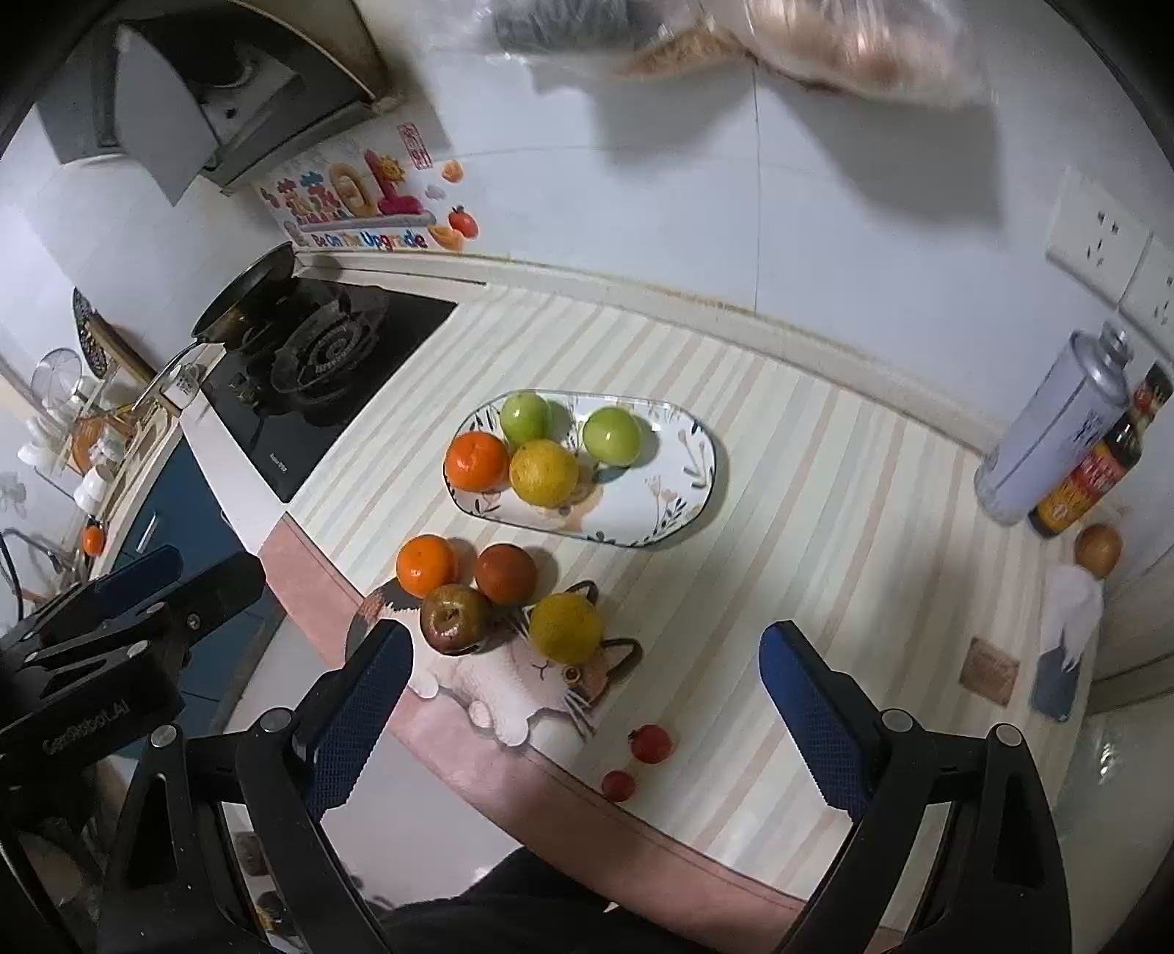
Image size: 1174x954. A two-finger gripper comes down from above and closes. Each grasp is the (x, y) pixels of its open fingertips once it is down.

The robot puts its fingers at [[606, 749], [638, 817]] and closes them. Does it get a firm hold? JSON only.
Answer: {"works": true}

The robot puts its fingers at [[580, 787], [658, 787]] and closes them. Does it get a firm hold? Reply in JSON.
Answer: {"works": true}

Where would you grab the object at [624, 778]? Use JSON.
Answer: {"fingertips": [[598, 766], [641, 804]]}

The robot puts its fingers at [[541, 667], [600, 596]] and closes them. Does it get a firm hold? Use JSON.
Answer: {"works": true}

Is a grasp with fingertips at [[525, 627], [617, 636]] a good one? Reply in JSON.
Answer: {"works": true}

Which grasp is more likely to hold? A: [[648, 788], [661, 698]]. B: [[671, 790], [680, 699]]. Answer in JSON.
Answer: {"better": "A", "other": "slips"}

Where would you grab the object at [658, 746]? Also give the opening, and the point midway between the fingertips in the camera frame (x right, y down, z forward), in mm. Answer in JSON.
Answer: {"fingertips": [[629, 718], [672, 768]], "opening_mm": 55, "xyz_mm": [54, 195, 324]}

